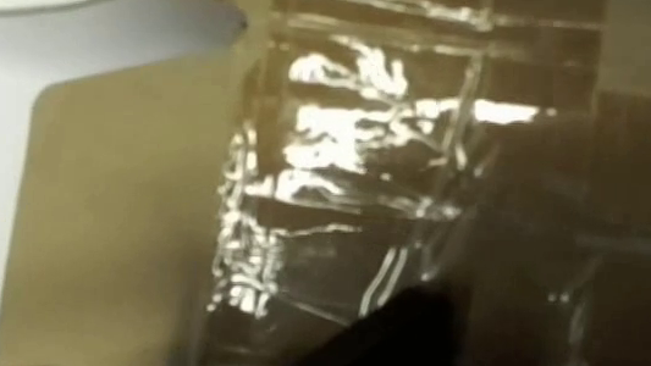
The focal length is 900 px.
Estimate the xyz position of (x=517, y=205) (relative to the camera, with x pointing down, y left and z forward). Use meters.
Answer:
(0.004, -0.031, 0.142)

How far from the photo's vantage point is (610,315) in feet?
0.45

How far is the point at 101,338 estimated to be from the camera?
15.7cm

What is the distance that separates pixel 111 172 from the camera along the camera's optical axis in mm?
159

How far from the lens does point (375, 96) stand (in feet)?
0.48

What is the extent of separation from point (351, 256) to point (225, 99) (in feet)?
0.11

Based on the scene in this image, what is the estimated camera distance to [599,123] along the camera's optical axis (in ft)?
0.45

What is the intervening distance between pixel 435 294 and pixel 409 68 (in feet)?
0.12

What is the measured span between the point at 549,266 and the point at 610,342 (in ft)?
0.05

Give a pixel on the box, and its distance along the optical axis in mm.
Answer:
(431, 82), 144 mm

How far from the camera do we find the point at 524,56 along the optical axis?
14.0cm

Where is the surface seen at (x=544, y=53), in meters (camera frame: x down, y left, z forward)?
(-0.021, -0.035, 0.140)

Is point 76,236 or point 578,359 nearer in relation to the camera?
point 578,359

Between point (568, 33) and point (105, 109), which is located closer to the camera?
point (568, 33)

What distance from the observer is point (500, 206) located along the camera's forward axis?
0.14 m

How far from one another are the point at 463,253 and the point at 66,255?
0.07 m

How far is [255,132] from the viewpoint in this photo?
149 millimetres
